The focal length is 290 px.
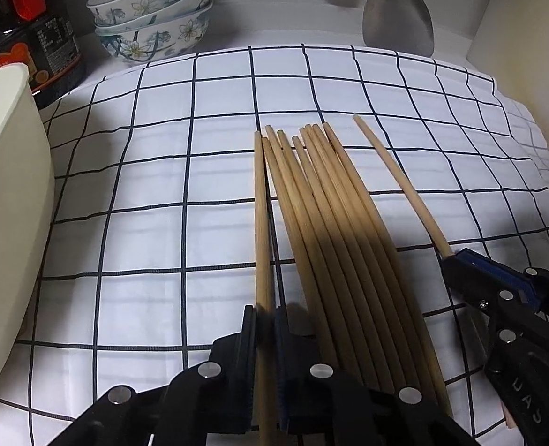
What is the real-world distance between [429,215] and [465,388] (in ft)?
0.342

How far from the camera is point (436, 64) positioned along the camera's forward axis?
0.762 feet

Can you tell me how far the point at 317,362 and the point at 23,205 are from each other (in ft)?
0.487

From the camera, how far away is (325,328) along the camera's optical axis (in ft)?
0.399

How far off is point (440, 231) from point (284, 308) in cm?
10.7

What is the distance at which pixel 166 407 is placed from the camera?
0.186ft

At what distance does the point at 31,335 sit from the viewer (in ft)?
0.352

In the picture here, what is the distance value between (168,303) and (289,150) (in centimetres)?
11.6

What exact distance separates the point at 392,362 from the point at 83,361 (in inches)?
5.83

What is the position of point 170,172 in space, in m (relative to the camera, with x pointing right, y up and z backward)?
(-0.063, 0.031, -0.167)

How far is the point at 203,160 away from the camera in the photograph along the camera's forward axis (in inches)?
6.86

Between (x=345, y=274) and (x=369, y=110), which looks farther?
(x=369, y=110)

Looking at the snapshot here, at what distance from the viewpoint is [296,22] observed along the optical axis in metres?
0.298

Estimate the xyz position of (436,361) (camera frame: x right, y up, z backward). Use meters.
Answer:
(0.080, -0.066, -0.112)

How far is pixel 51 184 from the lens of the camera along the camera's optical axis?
0.458ft

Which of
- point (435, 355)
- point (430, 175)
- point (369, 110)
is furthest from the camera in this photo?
point (369, 110)

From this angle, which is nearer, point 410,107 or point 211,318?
point 211,318

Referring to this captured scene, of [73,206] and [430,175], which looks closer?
[73,206]

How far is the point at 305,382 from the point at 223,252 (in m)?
0.084

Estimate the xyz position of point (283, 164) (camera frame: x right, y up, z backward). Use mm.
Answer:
(6, 35, -172)

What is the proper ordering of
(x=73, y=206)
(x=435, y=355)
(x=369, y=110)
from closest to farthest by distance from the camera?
(x=435, y=355)
(x=73, y=206)
(x=369, y=110)

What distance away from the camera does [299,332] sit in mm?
123

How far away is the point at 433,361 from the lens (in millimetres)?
112
